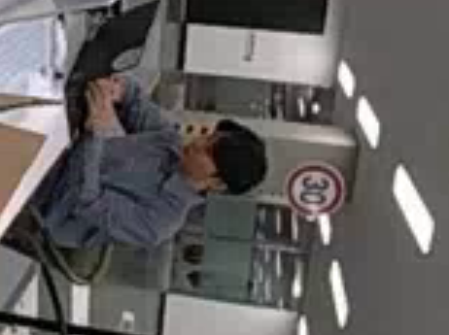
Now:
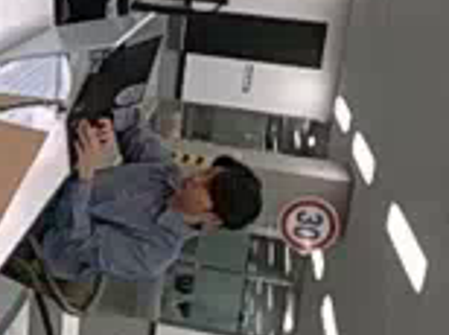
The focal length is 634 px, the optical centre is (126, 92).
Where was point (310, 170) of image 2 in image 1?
[315, 136]
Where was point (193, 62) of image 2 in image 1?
[195, 32]
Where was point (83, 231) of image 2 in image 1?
[89, 193]
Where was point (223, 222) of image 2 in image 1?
[227, 187]
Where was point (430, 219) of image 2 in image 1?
[436, 181]
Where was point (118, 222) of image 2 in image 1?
[124, 189]
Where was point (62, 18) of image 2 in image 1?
out of view
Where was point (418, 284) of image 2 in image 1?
[425, 245]
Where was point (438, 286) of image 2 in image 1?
[445, 247]
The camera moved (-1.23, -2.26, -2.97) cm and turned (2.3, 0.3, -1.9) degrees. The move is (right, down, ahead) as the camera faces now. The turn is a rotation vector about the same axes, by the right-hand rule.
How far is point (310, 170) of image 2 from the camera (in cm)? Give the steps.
In image 1: (315, 136)
Lens distortion: small
Corrected for the turn = (315, 136) rotated by (-2.3, -0.3, 1.9) degrees = (310, 168)
Parallax in y = 168 - 170 = -2 px, too small to triangulate
Depth by eye ≈ 823.4 cm
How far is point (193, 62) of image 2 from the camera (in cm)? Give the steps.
In image 1: (195, 32)
Lens distortion: small
Corrected for the turn = (195, 32) rotated by (-2.3, -0.3, 1.9) degrees = (193, 60)
Parallax in y = 60 - 62 = -2 px, too small to triangulate
Depth by eye ≈ 1056.5 cm
